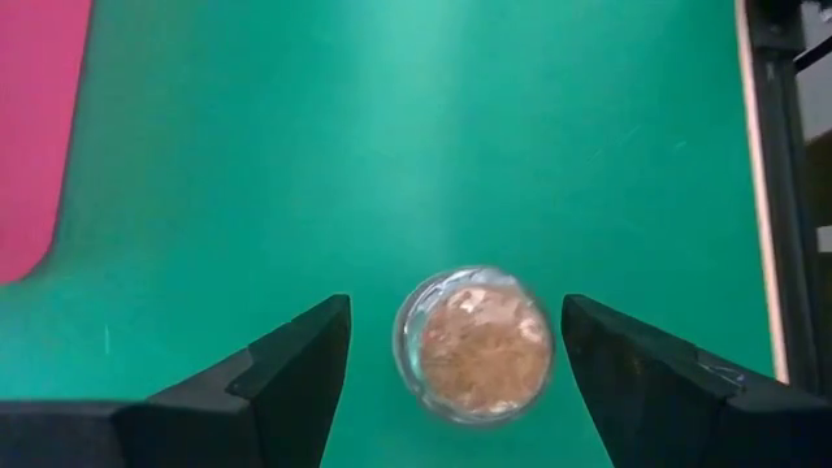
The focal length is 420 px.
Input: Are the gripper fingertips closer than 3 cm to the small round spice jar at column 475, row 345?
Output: yes
